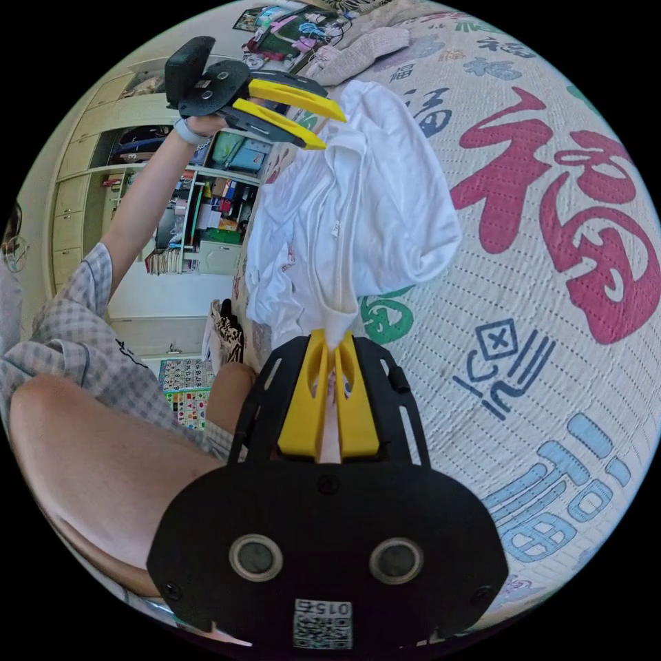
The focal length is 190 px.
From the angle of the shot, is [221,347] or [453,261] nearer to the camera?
[453,261]

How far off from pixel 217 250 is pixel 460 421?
2191mm

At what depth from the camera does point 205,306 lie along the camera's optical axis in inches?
92.72

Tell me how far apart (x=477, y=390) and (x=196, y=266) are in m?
2.315

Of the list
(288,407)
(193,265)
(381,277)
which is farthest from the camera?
(193,265)

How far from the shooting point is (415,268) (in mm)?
118

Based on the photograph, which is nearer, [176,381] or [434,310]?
[434,310]

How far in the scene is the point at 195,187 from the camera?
47.70 inches

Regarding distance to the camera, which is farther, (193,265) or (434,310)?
(193,265)

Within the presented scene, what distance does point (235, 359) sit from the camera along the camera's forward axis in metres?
0.591

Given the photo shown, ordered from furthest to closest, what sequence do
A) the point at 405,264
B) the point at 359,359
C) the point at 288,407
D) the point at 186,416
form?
the point at 186,416, the point at 405,264, the point at 359,359, the point at 288,407

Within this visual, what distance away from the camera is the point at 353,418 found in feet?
0.221

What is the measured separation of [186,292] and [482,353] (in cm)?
285.9

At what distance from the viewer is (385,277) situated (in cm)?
13.9

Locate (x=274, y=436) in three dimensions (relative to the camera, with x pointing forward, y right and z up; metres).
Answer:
(0.061, -0.020, -0.036)

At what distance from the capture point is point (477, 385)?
0.335 ft

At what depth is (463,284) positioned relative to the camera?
0.108m

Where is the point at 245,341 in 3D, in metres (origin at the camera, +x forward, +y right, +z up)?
(0.553, -0.261, -0.022)

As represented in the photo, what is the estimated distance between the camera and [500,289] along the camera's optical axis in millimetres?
88

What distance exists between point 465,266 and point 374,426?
0.374 feet

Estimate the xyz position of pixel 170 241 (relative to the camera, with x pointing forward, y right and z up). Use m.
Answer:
(1.402, -1.611, 0.928)

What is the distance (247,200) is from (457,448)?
6.996ft

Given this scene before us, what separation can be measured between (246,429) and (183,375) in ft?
6.908
